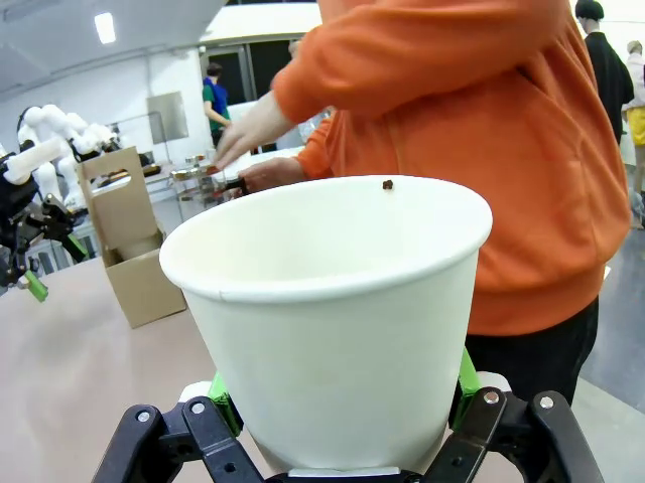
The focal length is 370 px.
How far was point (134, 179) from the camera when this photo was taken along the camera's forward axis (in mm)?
462

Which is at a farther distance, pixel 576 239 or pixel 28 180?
pixel 28 180

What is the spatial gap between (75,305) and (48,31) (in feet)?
13.127

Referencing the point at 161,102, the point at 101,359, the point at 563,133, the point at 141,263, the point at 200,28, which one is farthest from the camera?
the point at 161,102

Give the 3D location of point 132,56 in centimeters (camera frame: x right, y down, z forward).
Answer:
(-312.1, -318.1, 489.9)

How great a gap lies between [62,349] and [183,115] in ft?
19.866

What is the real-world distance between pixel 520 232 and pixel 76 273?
0.797 m

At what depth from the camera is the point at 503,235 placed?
28.8cm

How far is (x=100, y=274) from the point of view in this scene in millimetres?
641

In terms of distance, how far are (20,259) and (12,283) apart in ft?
0.101

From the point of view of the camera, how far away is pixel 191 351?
381 millimetres

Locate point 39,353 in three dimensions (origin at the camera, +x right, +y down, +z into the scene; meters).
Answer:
(-0.396, 0.145, 0.392)

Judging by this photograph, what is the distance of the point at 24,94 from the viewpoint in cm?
412.6

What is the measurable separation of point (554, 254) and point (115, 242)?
1.787 feet

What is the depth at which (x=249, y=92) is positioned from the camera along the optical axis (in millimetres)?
5955

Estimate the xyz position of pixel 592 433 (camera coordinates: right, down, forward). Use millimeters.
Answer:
(981, 667, 954)

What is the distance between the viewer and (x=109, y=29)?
3.361 meters

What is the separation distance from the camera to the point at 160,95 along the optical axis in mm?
5321

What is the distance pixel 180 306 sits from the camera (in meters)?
0.471

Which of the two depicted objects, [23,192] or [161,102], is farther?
[161,102]

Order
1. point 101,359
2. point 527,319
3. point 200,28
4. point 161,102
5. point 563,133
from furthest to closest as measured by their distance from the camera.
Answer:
point 161,102 → point 200,28 → point 101,359 → point 527,319 → point 563,133

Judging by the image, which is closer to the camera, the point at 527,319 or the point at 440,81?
the point at 440,81

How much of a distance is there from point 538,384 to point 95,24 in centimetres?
471.5
